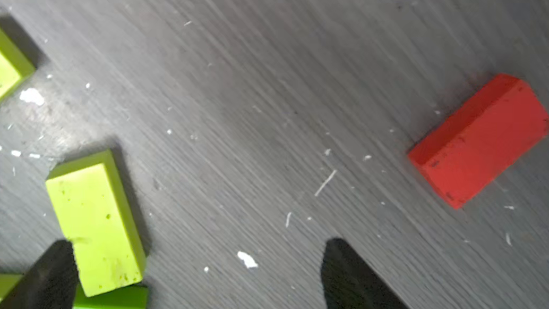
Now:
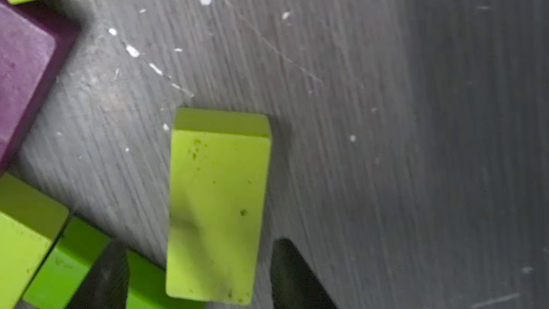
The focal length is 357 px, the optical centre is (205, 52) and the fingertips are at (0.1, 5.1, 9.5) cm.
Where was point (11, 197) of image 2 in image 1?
out of view
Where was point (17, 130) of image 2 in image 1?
out of view
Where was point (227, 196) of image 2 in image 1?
[94, 210]
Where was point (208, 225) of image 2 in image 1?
[91, 235]
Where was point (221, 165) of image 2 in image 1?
[82, 191]
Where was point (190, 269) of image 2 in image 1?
[92, 271]
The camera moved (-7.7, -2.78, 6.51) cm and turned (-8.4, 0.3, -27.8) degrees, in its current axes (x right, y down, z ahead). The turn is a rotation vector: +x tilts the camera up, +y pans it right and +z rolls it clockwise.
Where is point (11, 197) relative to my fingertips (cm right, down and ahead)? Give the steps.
Match in image 1: out of view, so can't triangulate
Depth ≈ 12.5 cm
Right of the camera ≈ -6.8 cm
Down from the camera ≈ 4.7 cm
Offset = (right, down, depth) - fingertips = (-6.8, 4.7, 12.5) - (0.1, 5.1, 9.5) = (-6.9, -0.4, 3.0) cm
Between the fingers? no
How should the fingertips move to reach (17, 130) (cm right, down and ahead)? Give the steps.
Match in image 1: out of view, so can't triangulate
Depth ≈ 11.1 cm
Right of the camera ≈ -5.8 cm
Down from the camera ≈ 2.2 cm
Offset = (right, down, depth) - fingertips = (-5.8, 2.2, 11.1) - (0.1, 5.1, 9.5) = (-5.9, -2.9, 1.6) cm
Between the fingers? no
